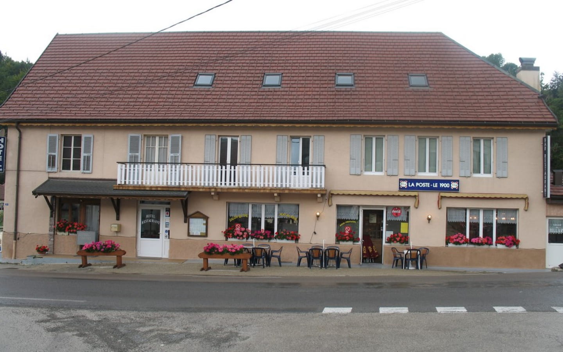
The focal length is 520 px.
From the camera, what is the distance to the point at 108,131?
65.3 feet

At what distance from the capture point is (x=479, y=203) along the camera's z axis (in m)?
18.4

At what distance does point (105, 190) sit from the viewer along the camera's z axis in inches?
746

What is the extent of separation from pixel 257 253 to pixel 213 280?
324cm

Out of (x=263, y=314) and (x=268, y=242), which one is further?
(x=268, y=242)

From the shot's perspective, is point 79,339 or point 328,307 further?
point 328,307

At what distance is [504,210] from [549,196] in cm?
154

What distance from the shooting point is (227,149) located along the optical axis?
1947cm

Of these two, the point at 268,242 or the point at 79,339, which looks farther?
the point at 268,242

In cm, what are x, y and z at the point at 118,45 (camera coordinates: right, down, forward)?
(-735, -590, 2333)

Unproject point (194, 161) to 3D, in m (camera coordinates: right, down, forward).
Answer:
(-3.25, -0.55, 19.42)

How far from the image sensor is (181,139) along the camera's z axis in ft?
64.0

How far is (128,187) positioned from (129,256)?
2813 mm

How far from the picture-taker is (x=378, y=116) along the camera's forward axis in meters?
18.7

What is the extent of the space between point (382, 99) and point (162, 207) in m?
9.33

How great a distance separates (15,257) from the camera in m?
19.9

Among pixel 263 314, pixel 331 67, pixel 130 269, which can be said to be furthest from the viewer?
pixel 331 67

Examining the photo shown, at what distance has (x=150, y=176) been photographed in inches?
749

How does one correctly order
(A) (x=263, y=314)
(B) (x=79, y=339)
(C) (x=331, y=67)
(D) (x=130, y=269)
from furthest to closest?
(C) (x=331, y=67) → (D) (x=130, y=269) → (A) (x=263, y=314) → (B) (x=79, y=339)

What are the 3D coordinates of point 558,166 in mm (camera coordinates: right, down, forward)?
(21843, -755, 40750)

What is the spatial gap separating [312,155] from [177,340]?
1148cm

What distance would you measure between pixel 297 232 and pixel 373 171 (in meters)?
3.55

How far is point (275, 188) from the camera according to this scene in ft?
60.1
